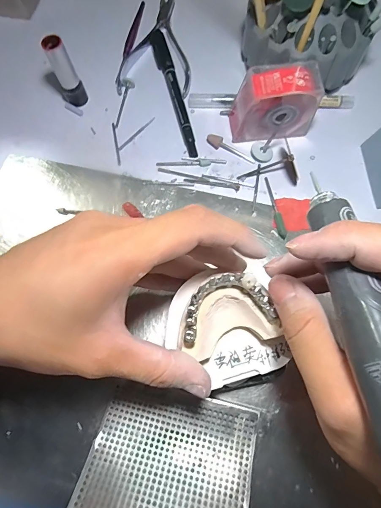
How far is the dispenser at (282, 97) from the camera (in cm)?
27.1
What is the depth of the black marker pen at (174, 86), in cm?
30.6
